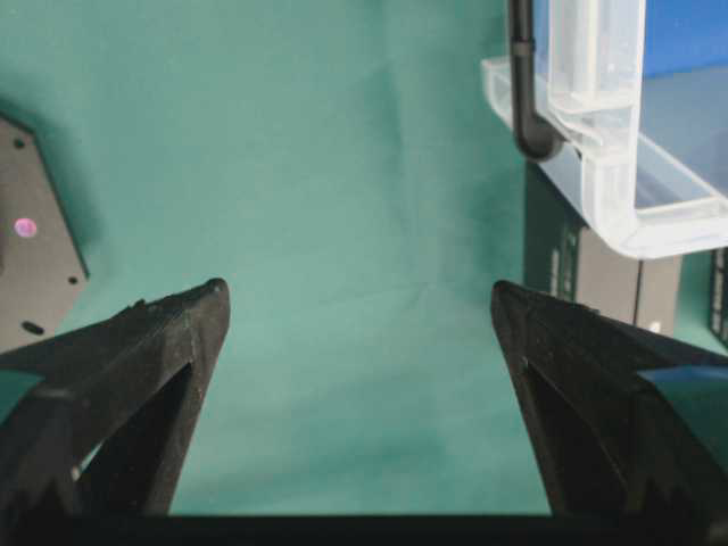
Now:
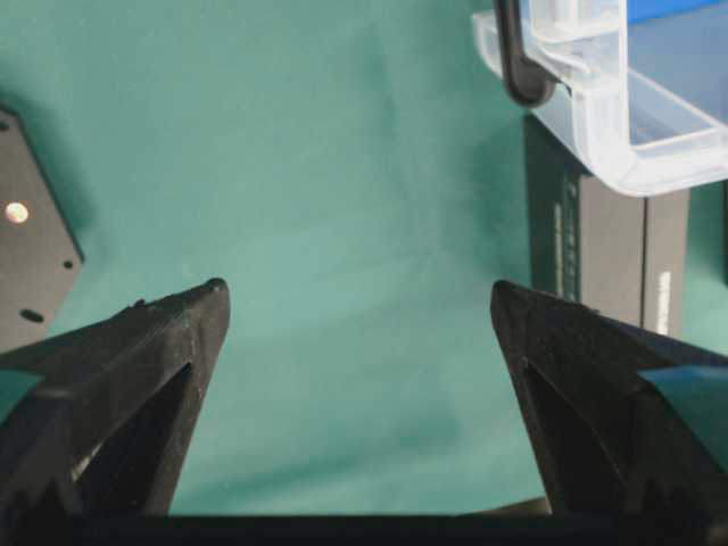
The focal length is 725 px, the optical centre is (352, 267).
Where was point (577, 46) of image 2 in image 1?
[591, 116]
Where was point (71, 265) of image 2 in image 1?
[75, 281]
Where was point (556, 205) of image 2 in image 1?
[554, 250]
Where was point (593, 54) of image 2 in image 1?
[606, 125]
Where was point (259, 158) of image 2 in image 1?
[268, 187]
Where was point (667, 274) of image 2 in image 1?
[657, 324]
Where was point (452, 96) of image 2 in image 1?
[458, 137]
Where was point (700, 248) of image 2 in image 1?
[687, 295]
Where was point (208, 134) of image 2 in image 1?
[219, 161]
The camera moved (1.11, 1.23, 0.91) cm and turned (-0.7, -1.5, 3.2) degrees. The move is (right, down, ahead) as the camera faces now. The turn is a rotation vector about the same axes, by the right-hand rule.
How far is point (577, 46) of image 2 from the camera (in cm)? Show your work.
Match in image 1: (591, 116)
Lens distortion: small
Corrected for the turn = (591, 116) rotated by (0.7, 1.5, -3.2) degrees = (604, 92)
Disparity in y = 92 - 46 = 46 px
Pixels from centre = 92 - 267 = -175 px
Depth = (focal length * move down - pixels from centre * move ahead) / disparity = (725 * 1.23 - (-175) * 0.91) / 46 = (891.75 - (-159.25)) / 46 = 1051 / 46 = 22.8 cm
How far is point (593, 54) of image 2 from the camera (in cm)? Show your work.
Match in image 1: (606, 125)
Lens distortion: small
Corrected for the turn = (606, 125) rotated by (0.7, 1.5, -3.2) degrees = (619, 100)
Disparity in y = 100 - 54 = 46 px
Pixels from centre = 100 - 267 = -167 px
Depth = (focal length * move down - pixels from centre * move ahead) / disparity = (725 * 1.23 - (-167) * 0.91) / 46 = (891.75 - (-151.97)) / 46 = 1043.72 / 46 = 22.7 cm
